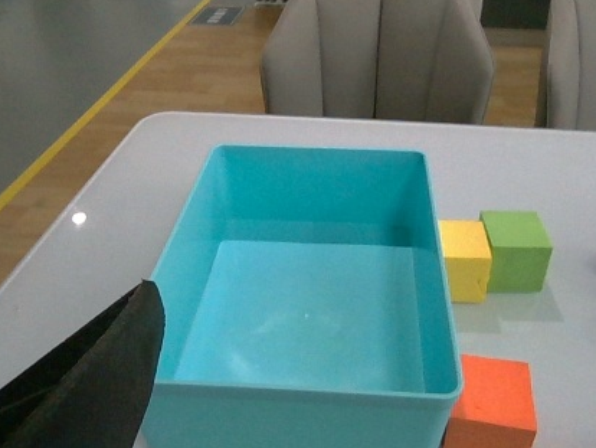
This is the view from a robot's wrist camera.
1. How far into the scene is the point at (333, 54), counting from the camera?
About 986 mm.
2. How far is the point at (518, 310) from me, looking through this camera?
Estimated at 564 mm.
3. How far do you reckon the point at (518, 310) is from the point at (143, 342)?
Somewhere around 533 mm.
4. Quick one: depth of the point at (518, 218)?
Approximately 579 mm.
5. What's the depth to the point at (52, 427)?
That's 72 mm.
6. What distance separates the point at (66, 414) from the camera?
I'd say 75 mm.
